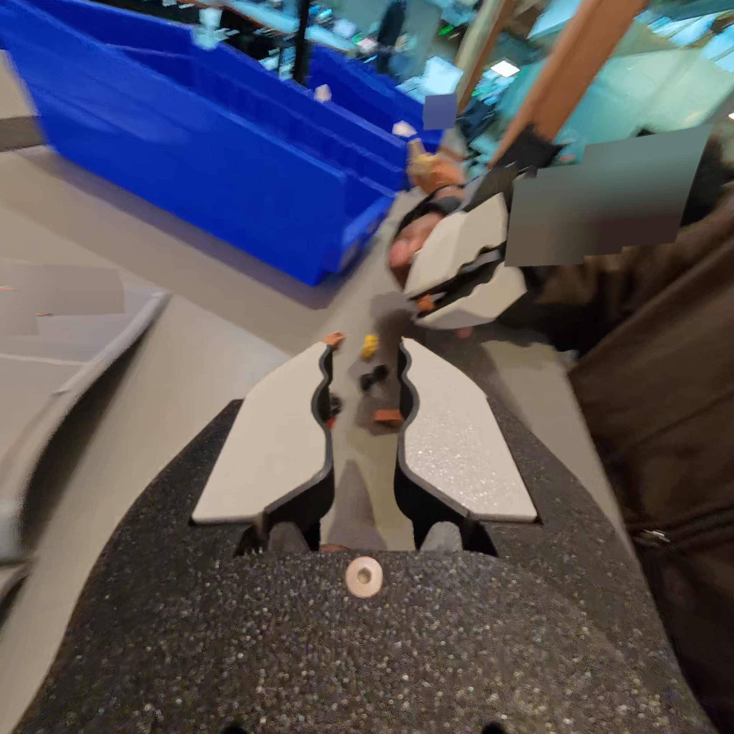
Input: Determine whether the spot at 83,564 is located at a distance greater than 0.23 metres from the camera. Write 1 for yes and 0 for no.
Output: 0
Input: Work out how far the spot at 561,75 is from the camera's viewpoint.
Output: 120.7 centimetres
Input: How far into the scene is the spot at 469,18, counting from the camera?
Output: 470.5 centimetres
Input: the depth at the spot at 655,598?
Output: 20.8 centimetres
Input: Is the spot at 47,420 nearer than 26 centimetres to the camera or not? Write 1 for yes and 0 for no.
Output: 1
